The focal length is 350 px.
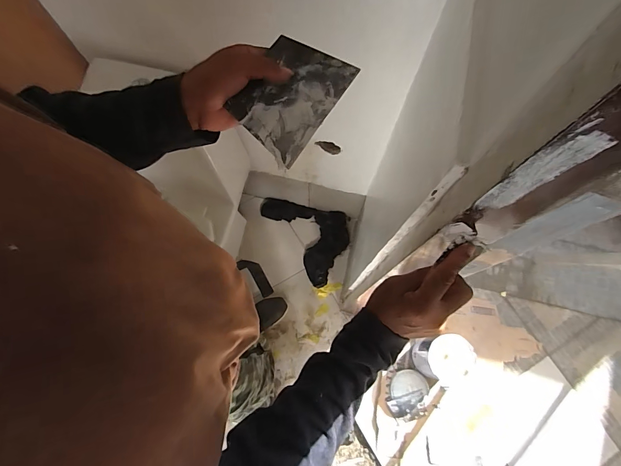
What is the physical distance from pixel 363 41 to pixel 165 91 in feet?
1.54

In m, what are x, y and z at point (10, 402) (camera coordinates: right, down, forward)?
(-0.134, 0.076, 0.155)

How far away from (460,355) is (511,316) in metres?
0.41

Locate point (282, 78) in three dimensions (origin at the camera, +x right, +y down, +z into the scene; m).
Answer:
(-0.031, -0.169, 0.377)

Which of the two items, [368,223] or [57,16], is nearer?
[57,16]

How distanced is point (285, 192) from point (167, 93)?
114.8 centimetres

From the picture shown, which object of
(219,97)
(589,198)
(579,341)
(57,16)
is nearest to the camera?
(589,198)

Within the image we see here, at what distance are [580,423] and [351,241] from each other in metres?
1.21

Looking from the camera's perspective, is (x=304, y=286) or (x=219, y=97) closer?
(x=219, y=97)

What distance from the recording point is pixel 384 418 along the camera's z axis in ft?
4.51

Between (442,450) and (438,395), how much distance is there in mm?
202

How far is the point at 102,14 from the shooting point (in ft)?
2.69

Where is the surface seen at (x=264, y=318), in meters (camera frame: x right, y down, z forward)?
(-0.187, 0.343, 1.391)

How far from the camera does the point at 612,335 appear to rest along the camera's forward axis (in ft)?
5.05

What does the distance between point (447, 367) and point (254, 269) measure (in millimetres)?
977

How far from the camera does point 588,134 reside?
185 millimetres

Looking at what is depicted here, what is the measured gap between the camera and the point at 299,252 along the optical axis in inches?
60.76

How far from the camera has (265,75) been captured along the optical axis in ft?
1.20

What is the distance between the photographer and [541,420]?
56.95 inches

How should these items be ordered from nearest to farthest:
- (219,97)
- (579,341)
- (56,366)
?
(56,366), (219,97), (579,341)

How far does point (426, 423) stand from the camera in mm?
1428

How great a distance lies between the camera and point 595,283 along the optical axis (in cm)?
161.8
